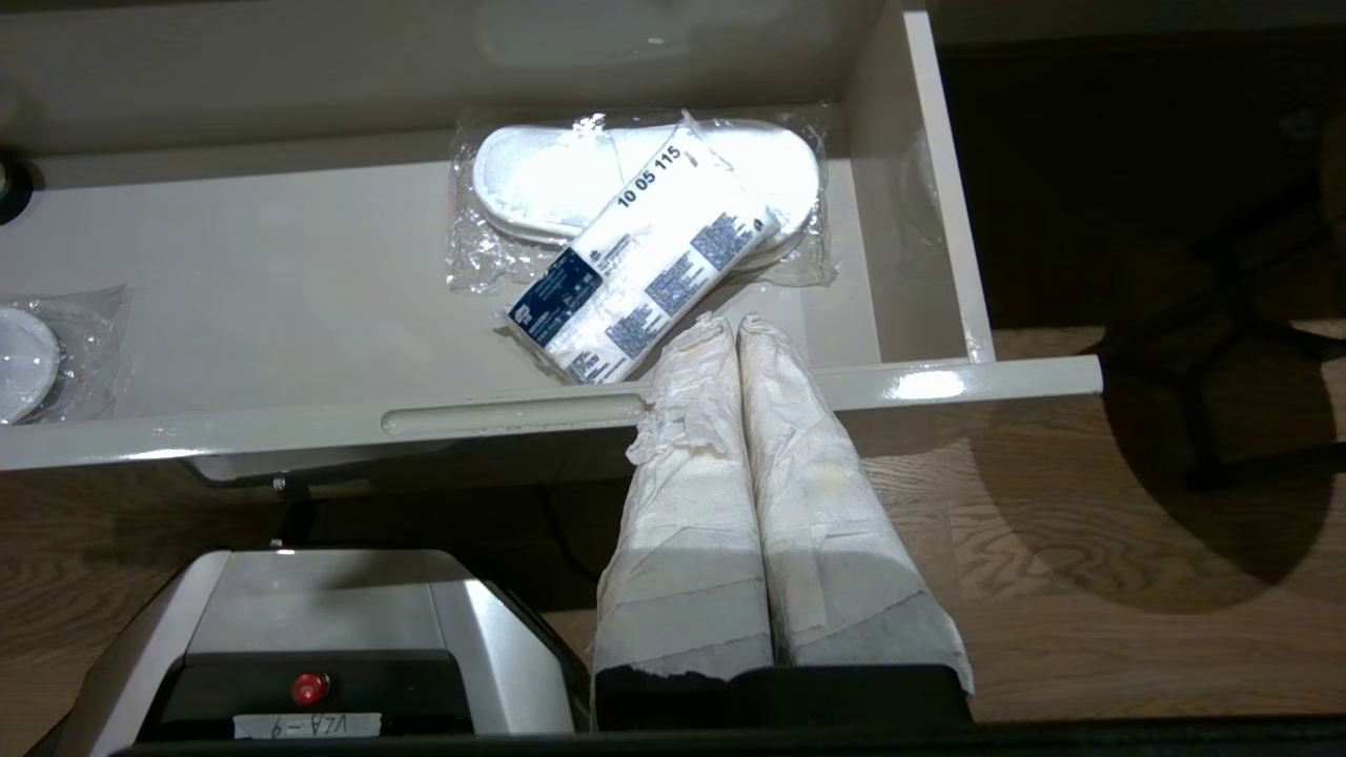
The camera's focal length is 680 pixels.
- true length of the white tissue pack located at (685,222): 19 cm
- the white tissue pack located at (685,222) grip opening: 10 cm
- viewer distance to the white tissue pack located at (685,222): 49 cm
